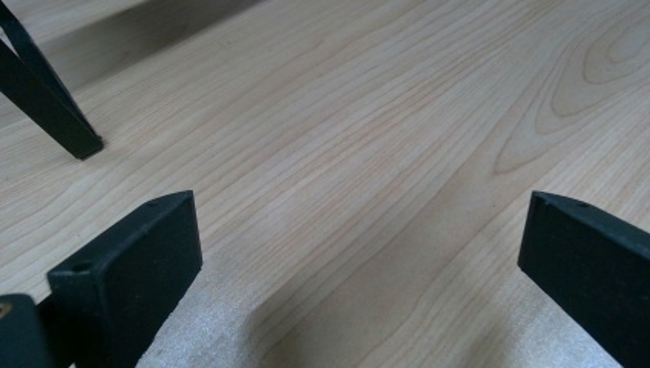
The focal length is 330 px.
Q1. Find the distance between the point at [207, 293] and the camera.
A1. I'd say 168 millimeters.

Q2. Find the distance between the point at [6, 215] and the camera.
A2. I'd say 208 millimeters.

Q3. Find the distance between the point at [567, 25] and the camera.
A3. I'd say 269 millimeters.

Q4. Find the distance between the point at [88, 230] and the camera.
A4. I'd say 195 millimeters.

Q5. Find the distance between the point at [606, 132] and the camera.
A5. I'd say 204 millimeters.

Q6. Find the distance between the point at [160, 160] and the camera.
A6. I'd say 224 millimeters.

